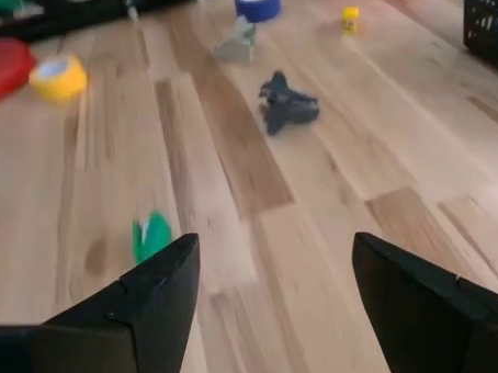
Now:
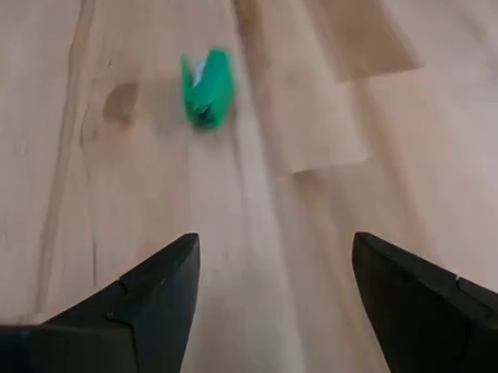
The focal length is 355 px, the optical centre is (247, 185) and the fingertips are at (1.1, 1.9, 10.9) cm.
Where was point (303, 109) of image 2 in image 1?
[217, 245]
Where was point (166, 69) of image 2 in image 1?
[124, 227]
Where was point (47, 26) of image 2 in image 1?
[40, 200]
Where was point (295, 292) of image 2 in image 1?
out of view
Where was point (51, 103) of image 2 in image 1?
[47, 263]
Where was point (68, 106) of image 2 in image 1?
[60, 265]
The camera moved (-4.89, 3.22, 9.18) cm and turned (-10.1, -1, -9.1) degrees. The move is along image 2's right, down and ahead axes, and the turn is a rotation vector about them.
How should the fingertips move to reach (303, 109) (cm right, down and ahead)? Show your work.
In image 1: (217, 245)
Lens distortion: small
Without the rotation = (217, 245) rotated by (10.1, 1, 9.1) degrees = (220, 177)
Shift in x = 220 - 303 = -83 px
Pixels from centre = 220 - 247 = -27 px
Depth = (focal length * move right - pixels from centre * move ahead) / shift = (355 * (-4.89) - (-27) * 9.18) / (-83) = (-1735.95 - (-247.86)) / (-83) = -1488.09 / (-83) = 17.9 cm
Right of the camera = (x - centre x) * depth / focal length = (303 - 247) * 17.9 / 355 = 2.8 cm
Down from the camera = (y - centre y) * depth / focal length = (109 - 185) * 17.9 / 355 = -3.8 cm
Offset = (right, down, depth) - fingertips = (2.8, -3.8, 17.9) - (1.1, 1.9, 10.9) = (1.7, -5.7, 7.0) cm
Between the fingers? no
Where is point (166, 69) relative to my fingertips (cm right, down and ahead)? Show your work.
In image 1: (124, 227)
Lens distortion: small
Without the rotation = (124, 227) rotated by (10.1, 1, 9.1) degrees = (131, 145)
Shift in y = 145 - 69 = 76 px
Pixels from centre = 145 - 185 = -40 px
Depth = (focal length * move down - pixels from centre * move ahead) / shift = (355 * 3.22 - (-40) * 9.18) / 76 = (1143.1 - (-367.2)) / 76 = 1510.3 / 76 = 19.9 cm
Right of the camera = (x - centre x) * depth / focal length = (166 - 247) * 19.9 / 355 = -4.5 cm
Down from the camera = (y - centre y) * depth / focal length = (69 - 185) * 19.9 / 355 = -6.5 cm
Offset = (right, down, depth) - fingertips = (-4.5, -6.5, 19.9) - (1.1, 1.9, 10.9) = (-5.6, -8.4, 9.0) cm
Between the fingers? no
